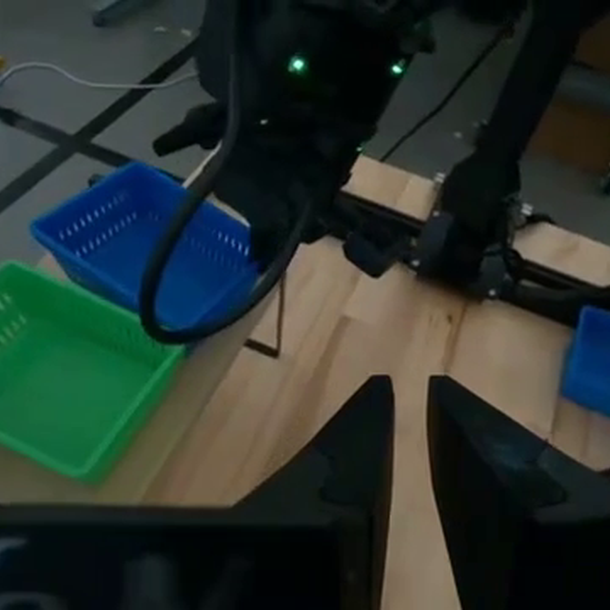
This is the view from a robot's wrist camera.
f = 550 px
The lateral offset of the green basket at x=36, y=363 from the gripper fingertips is 10.4 inches left.
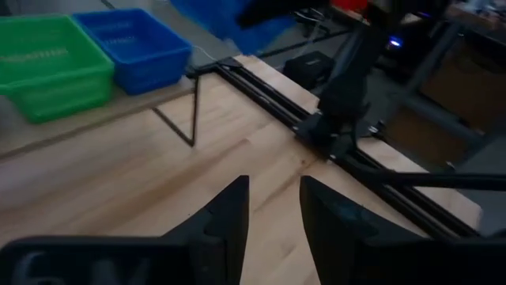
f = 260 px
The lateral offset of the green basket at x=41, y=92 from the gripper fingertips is 9.7 inches left.
